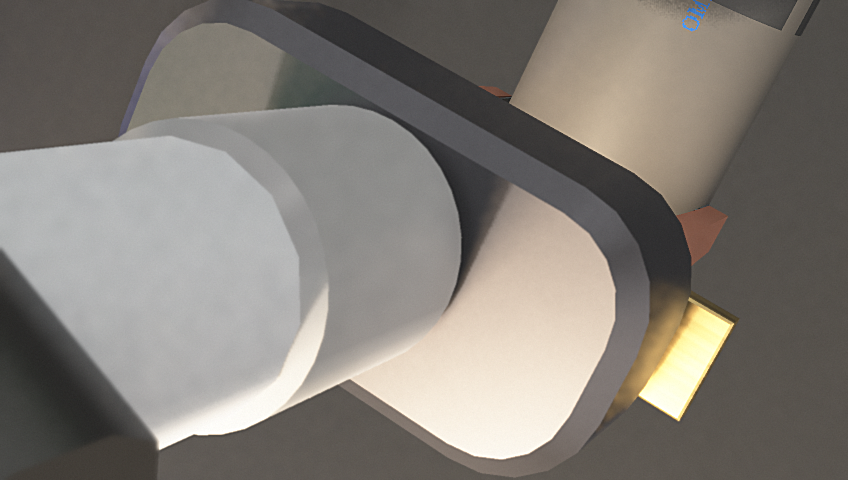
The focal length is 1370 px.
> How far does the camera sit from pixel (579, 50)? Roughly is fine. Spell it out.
thirty-four centimetres
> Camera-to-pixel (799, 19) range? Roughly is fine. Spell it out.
thirty-four centimetres
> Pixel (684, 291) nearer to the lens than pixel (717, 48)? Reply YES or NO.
YES
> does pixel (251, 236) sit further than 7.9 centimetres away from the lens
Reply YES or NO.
YES
